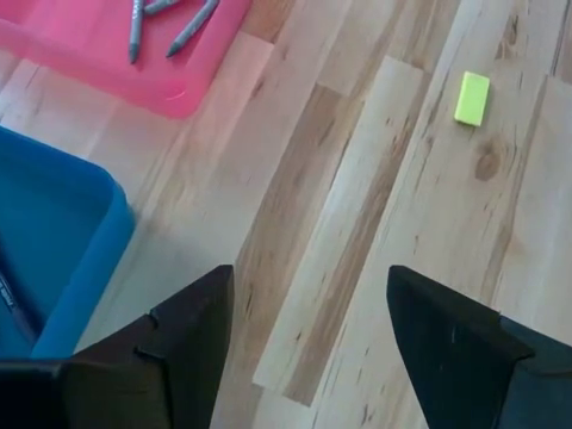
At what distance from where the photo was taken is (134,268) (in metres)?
0.279

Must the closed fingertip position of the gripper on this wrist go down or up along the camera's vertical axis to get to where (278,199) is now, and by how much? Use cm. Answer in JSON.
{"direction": "up", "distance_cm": 3.2}

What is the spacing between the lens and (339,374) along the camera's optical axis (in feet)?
0.899

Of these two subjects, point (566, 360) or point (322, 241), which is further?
point (322, 241)

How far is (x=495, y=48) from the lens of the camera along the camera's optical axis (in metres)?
0.337

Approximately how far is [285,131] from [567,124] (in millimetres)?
239

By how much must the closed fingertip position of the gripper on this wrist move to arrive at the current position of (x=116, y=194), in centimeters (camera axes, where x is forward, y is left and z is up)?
(11.0, 10.6, 3.1)

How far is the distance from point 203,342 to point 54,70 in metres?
0.320

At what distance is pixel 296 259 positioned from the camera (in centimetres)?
28.9

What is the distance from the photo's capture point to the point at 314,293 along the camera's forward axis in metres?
0.285

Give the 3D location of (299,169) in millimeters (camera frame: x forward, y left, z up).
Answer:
(303, -11, 35)

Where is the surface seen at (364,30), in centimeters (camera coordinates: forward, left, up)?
(33.4, -6.7, 15.9)

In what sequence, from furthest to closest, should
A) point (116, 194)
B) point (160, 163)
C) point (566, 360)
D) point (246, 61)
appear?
point (246, 61) → point (160, 163) → point (116, 194) → point (566, 360)

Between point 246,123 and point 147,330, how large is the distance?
260 mm

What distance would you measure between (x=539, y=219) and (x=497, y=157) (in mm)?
59

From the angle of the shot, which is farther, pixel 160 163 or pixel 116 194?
pixel 160 163

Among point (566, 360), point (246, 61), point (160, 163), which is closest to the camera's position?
point (566, 360)

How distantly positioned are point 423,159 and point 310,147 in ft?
0.301

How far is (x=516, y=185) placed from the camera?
310 millimetres

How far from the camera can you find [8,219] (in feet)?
0.914

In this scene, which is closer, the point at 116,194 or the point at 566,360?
the point at 566,360

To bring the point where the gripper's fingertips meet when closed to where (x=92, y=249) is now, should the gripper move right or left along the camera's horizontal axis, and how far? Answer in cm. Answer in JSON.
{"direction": "left", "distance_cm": 11.8}

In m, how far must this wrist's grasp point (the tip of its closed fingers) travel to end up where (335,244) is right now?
0.185

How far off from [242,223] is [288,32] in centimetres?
16.9

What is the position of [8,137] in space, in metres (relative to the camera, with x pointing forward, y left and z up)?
(0.238, 0.174, 0.048)

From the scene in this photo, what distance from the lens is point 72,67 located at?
0.946ft

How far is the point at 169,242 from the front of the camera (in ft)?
0.934
